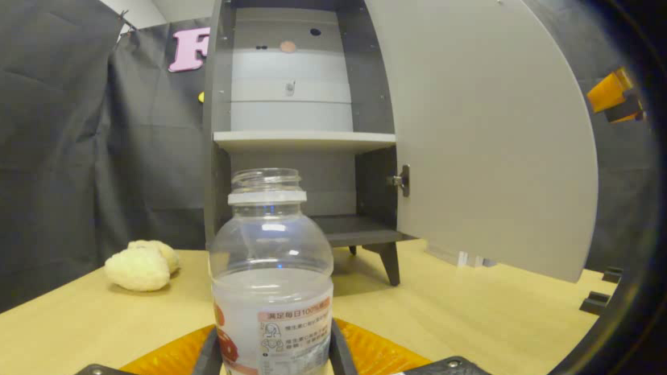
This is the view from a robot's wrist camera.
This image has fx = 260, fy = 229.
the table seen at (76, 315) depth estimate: 0.225 m.
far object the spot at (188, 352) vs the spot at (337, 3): The spot at (337, 3).
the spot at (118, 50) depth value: 0.886 m.
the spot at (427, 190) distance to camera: 0.425 m.
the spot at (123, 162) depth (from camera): 0.856 m.
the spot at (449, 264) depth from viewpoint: 0.644 m.
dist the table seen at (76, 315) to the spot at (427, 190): 0.683 m.
